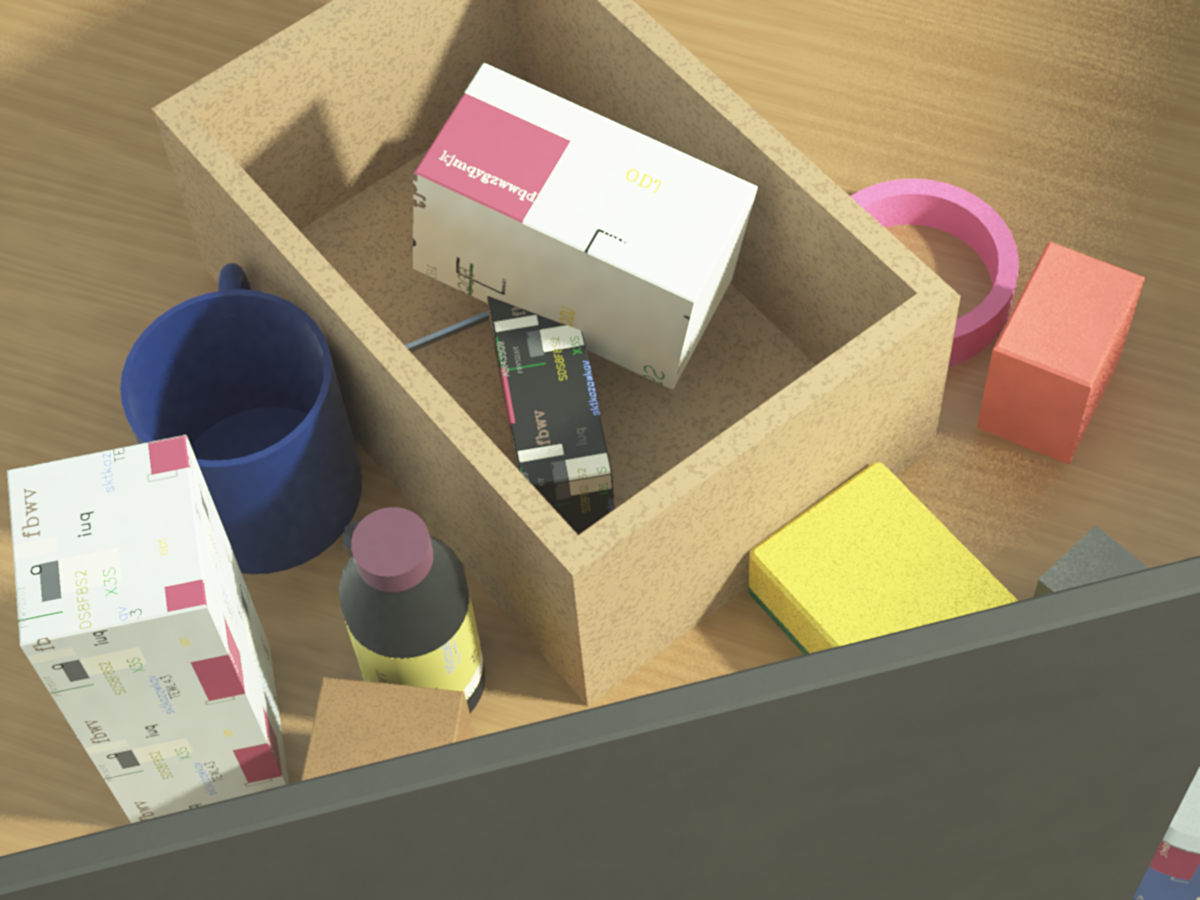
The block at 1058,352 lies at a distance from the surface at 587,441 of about 20.5 cm.
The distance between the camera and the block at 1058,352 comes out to 91.4 cm.
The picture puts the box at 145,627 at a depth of 74.9 cm.
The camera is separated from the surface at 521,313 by 95.1 cm.
